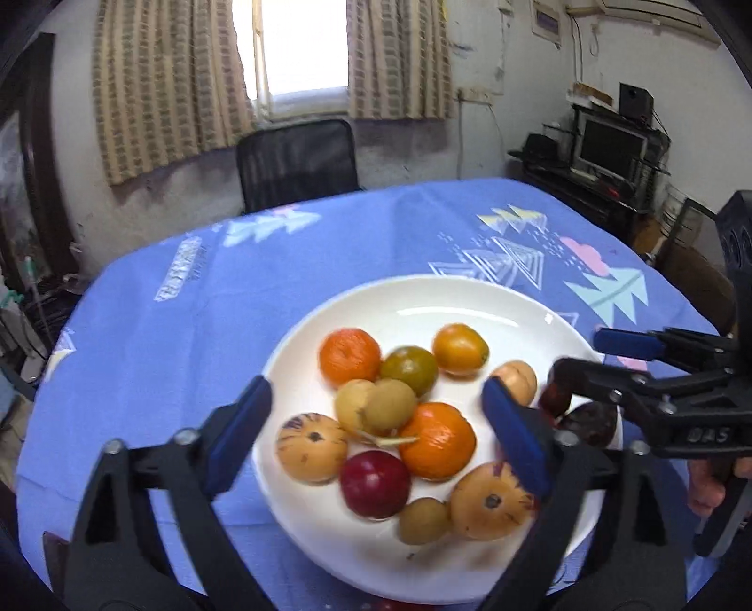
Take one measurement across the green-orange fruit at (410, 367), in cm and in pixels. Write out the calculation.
True size ≈ 3.8 cm
Endpoints: (386, 355), (436, 381)
Apparent size = √((436 − 386)² + (381 − 355)²) = 56 px
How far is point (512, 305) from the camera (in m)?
0.240
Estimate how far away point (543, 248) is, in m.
0.354
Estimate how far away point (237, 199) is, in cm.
108.0
